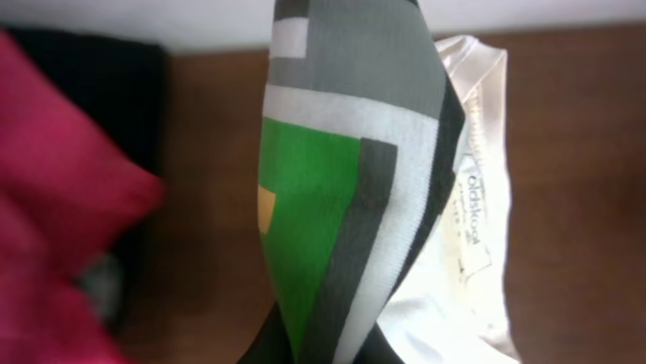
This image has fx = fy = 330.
How much distance separates the camera from pixel (246,128)?
0.25m.
Pick the farther one: pixel (507,307) or pixel (338,320).
Pixel (507,307).
Tell me the distance between pixel (74,114) and pixel (507,307).
0.29m.
Is pixel (149,286) farther from the camera than pixel (369,287)? Return a boolean.
True
